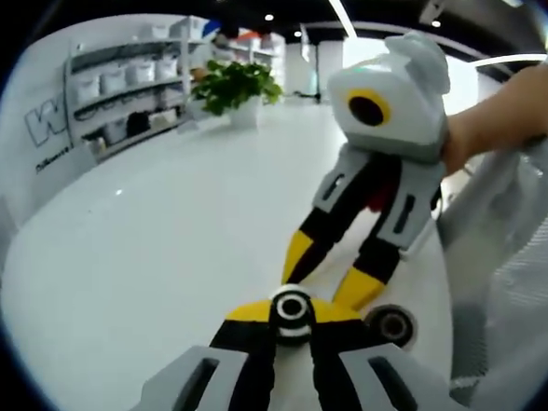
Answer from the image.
<question>Check whether the distance from the camera to the surface at (x=277, y=43) exceeds 2000mm.</question>
<answer>yep</answer>
<question>Distance, the surface at (x=263, y=188) to the surface at (x=191, y=165) (mm)?</question>
<answer>225</answer>
<question>If I'm looking through this camera, how far away is the surface at (x=269, y=56) (mm)?</question>
<answer>3310</answer>
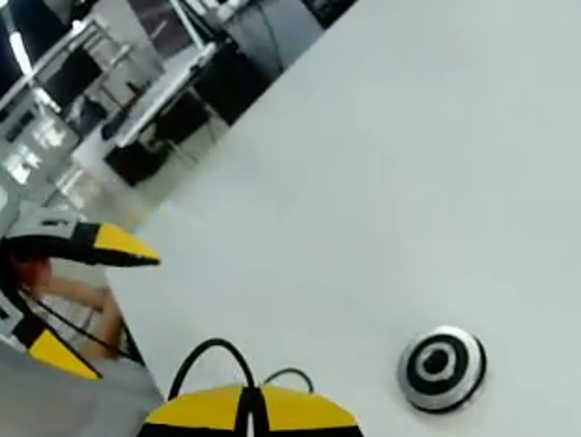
<question>Check whether the distance from the camera to the surface at (x=494, y=353) exceeds 90mm.</question>
<answer>yep</answer>
<question>Distance, the surface at (x=56, y=365) to the surface at (x=223, y=92) (mm)?</question>
<answer>2677</answer>
<question>If I'm looking through this camera, how far away is the surface at (x=264, y=6) (mm)?</question>
<answer>1974</answer>
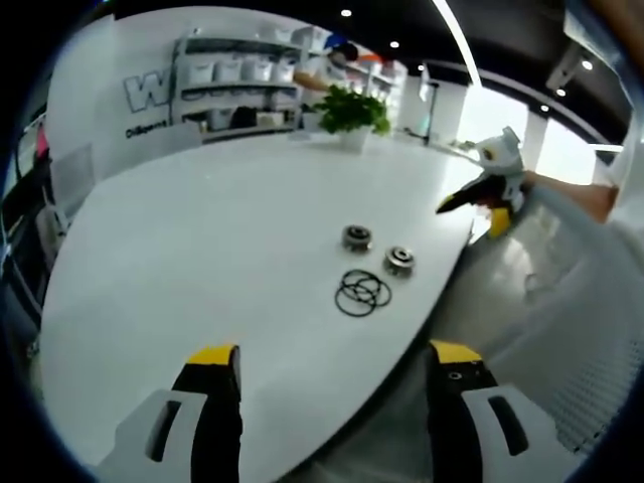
<question>Check whether the distance from the camera to the surface at (x=275, y=114) exceeds 5000mm.</question>
<answer>nope</answer>
<question>Distance, the surface at (x=407, y=133) to the surface at (x=226, y=133) (mm)?</question>
<answer>1870</answer>
<question>If I'm looking through this camera, how far away is the surface at (x=214, y=339) (mm)?</question>
<answer>161</answer>
